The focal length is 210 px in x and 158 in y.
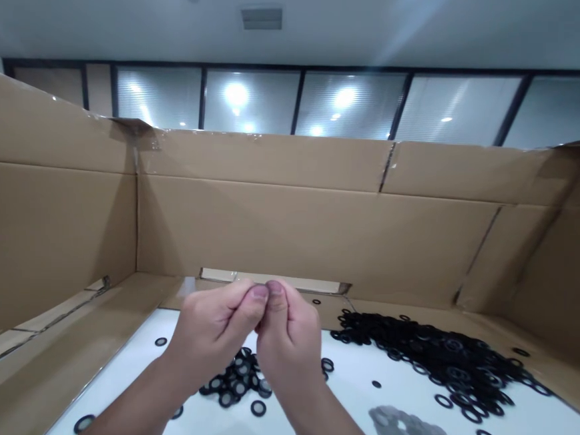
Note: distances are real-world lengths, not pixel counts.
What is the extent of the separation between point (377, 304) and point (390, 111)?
2.674m

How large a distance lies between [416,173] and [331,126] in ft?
10.408

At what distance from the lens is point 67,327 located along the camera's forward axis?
36.7 cm

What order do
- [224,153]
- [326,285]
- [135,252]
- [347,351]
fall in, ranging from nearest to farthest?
1. [347,351]
2. [224,153]
3. [135,252]
4. [326,285]

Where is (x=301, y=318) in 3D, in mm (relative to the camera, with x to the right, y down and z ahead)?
(8, 108, 171)

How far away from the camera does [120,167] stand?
507 millimetres

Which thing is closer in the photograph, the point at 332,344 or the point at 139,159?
the point at 332,344

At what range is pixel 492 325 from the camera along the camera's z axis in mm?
756

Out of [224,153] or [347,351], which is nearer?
[347,351]

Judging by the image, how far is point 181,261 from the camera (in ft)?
2.181

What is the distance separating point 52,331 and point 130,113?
335.6 cm

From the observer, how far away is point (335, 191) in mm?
647

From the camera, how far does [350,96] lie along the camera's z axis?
9.301ft

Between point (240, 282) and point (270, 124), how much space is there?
301.7cm

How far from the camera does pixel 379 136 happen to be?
273.6 centimetres

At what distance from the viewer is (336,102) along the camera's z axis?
3.127 metres

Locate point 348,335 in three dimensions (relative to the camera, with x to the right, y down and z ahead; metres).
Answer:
(0.136, 0.383, 0.538)

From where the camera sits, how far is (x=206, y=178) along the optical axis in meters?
0.590

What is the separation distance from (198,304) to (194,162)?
1.844 feet

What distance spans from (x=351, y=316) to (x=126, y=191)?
2.645 feet

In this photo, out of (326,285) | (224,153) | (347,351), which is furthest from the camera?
(326,285)

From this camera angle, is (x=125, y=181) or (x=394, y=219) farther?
(x=394, y=219)

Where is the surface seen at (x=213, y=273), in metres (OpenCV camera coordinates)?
(-0.272, 0.266, 0.698)
